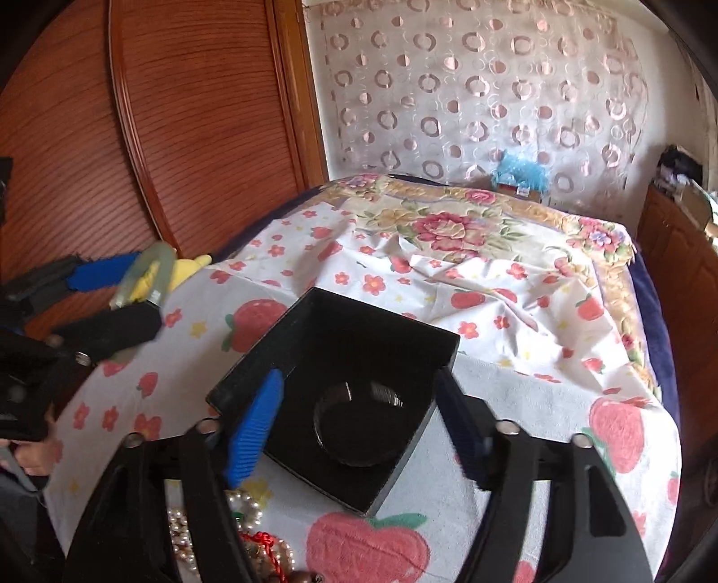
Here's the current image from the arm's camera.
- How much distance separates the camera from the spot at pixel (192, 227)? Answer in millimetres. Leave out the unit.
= 801
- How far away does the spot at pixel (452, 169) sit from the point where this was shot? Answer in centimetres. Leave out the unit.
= 169.2
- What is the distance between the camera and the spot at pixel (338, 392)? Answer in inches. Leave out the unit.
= 8.1
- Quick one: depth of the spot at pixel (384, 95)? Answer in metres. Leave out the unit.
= 1.527
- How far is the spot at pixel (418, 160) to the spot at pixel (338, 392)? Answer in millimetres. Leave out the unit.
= 1958
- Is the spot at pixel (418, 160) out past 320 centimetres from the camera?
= No
